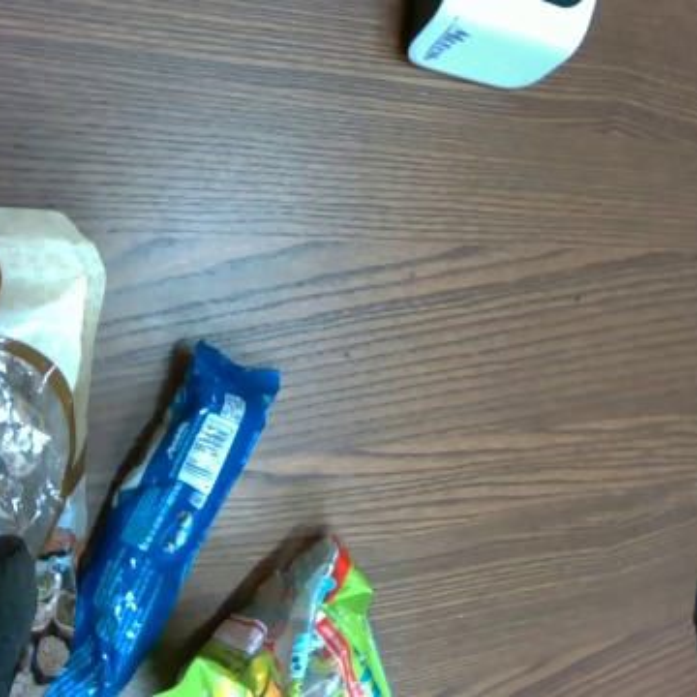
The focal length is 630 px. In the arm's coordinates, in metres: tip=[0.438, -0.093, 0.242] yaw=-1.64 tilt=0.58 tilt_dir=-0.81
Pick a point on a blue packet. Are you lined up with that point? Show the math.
Blue packet: pixel (171, 494)
Going straight down, the gripper lands at: (159, 396)
Offset right in the image: about 0.001 m
Offset up in the image: about -0.042 m
Image right, in the arm's axes = (cos(yaw), sin(yaw)) = (cos(-1.64), sin(-1.64)) = (-0.069, -0.998)
Image up, in the arm's axes = (-sin(yaw), cos(yaw)) = (0.998, -0.069)
Move = offset right * image right + offset up * image up = 0.001 * (-0.069, -0.998) + (-0.042) * (0.998, -0.069) = (-0.042, 0.002) m
New position = tip + move = (0.438, -0.093) + (-0.042, 0.002) = (0.396, -0.091) m
Length of the move = sqrt((-0.042)^2 + 0.002^2) = 0.042 m
Lined up (within 0.02 m)? 0.042 >= 0.02, so no
